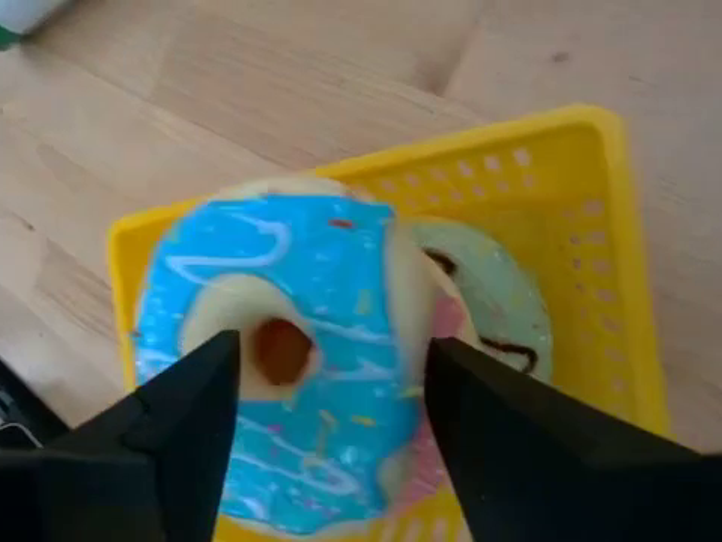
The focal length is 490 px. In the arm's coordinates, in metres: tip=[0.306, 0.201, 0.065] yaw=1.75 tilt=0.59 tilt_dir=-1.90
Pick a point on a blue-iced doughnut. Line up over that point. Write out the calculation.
Blue-iced doughnut: at (268, 369)
Spot straight below the gripper: (337, 351)
Error right in the image ≈ -0.011 m
Error up in the image ≈ -0.003 m
Image right, in the arm's axes = (cos(yaw), sin(yaw)) = (cos(1.75), sin(1.75)) = (-0.178, 0.984)
Image up, in the arm's axes = (-sin(yaw), cos(yaw)) = (-0.984, -0.178)
Move = error right * image right + error up * image up = -0.011 * (-0.178, 0.984) + (-0.003) * (-0.984, -0.178) = (0.005, -0.010) m
New position = tip + move = (0.306, 0.201) + (0.005, -0.010) = (0.311, 0.191) m
Length of the move = sqrt(0.005^2 + (-0.010)^2) = 0.011 m
Already lined up (within 0.02 m)? 0.011 < 0.02, so yes
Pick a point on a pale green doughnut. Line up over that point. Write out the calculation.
Pale green doughnut: at (483, 307)
Spot straight below the gripper: (337, 351)
Error right in the image ≈ 0.024 m
Error up in the image ≈ 0.006 m
Image right, in the arm's axes = (cos(yaw), sin(yaw)) = (cos(1.75), sin(1.75)) = (-0.178, 0.984)
Image up, in the arm's axes = (-sin(yaw), cos(yaw)) = (-0.984, -0.178)
Move = error right * image right + error up * image up = 0.024 * (-0.178, 0.984) + 0.006 * (-0.984, -0.178) = (-0.010, 0.023) m
New position = tip + move = (0.306, 0.201) + (-0.010, 0.023) = (0.296, 0.224) m
Length of the move = sqrt((-0.010)^2 + 0.023^2) = 0.025 m
Already lined up (within 0.02 m)? 0.025 >= 0.02, so no
